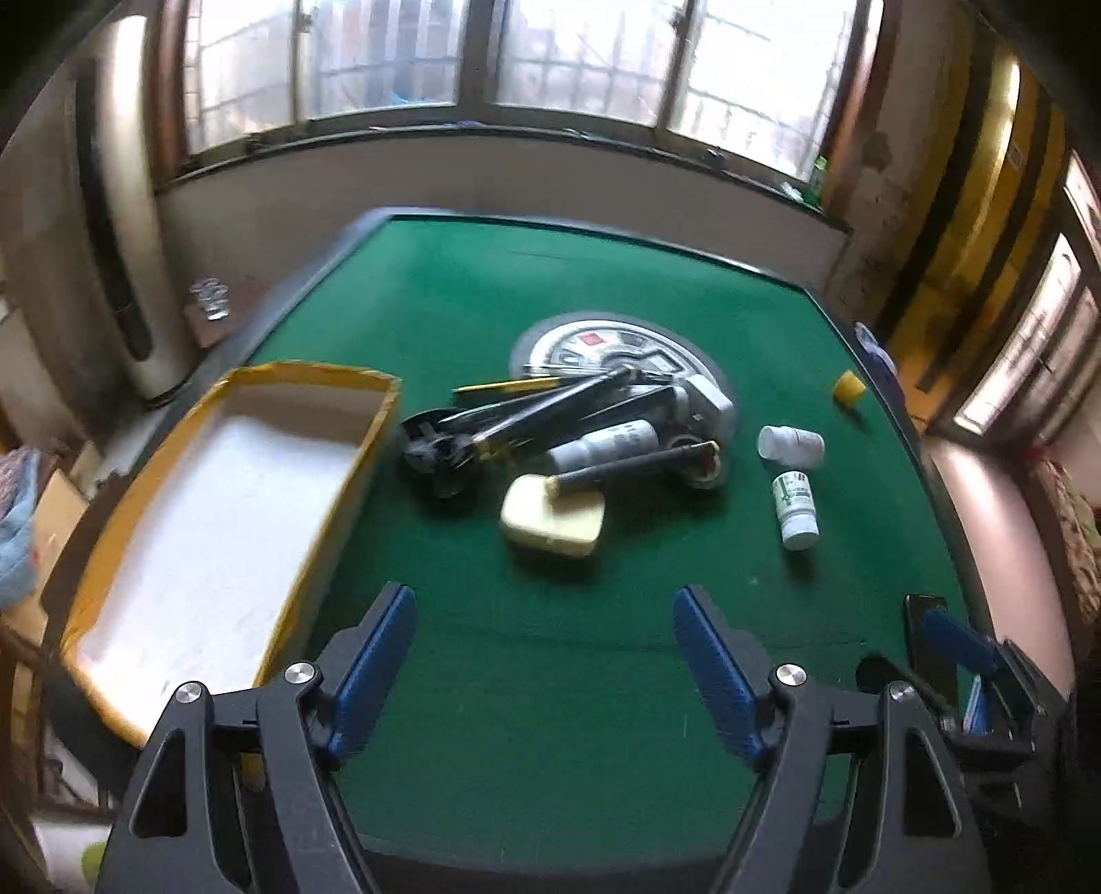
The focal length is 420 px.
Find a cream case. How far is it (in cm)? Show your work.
Pixel: (554, 516)
Endpoints: (502, 504), (602, 526)
Size in the image = sqrt((602 - 502)**2 + (526 - 504)**2) = 102 px
Actual size ~ 6.4 cm
Distance from the camera = focal length * actual size / size in the image = 420 * 6.4 / 102 = 26.4 cm
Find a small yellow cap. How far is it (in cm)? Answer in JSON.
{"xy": [848, 390], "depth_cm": 38.1}
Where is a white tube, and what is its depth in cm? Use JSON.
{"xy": [606, 444], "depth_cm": 28.9}
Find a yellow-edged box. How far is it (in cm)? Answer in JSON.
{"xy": [207, 523], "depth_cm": 24.0}
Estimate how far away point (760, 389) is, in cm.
38.6
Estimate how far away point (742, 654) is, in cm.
7.5
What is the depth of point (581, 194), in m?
1.097
